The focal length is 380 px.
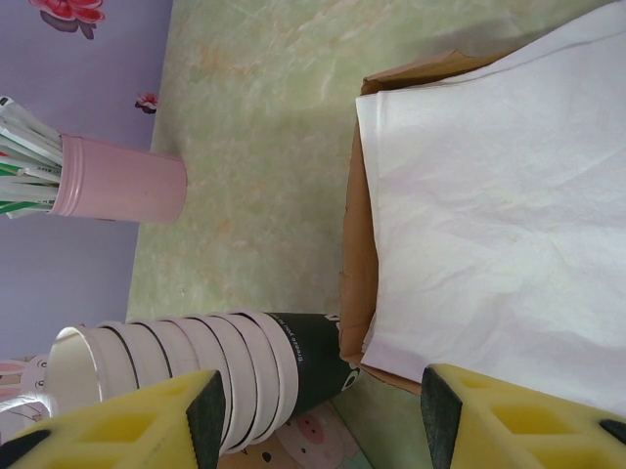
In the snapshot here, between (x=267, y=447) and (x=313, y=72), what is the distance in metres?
0.340

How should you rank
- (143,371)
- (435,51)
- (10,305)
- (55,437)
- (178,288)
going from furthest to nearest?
(10,305) → (178,288) → (435,51) → (143,371) → (55,437)

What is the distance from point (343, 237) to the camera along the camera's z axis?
10.84 inches

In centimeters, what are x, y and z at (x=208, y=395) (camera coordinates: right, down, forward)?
(-2.3, 3.5, 8.2)

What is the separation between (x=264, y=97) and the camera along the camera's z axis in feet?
1.441

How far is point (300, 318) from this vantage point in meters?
0.289

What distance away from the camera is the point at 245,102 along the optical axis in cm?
46.6

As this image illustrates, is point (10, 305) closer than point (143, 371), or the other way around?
point (143, 371)

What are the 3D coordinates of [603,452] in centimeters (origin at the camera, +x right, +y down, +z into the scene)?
(4.2, 3.2, 5.6)

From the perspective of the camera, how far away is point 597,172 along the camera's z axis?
0.193m

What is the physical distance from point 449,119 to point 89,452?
25.3cm

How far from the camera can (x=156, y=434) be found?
0.204 ft

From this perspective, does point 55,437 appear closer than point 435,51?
Yes

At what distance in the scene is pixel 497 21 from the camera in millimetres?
264

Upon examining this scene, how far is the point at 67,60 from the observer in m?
0.599

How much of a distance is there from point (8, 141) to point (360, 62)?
0.388 metres

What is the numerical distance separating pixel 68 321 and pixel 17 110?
40.8 centimetres

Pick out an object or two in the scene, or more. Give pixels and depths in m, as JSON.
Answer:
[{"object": "brown cardboard sheet", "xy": [353, 244], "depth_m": 0.276}]
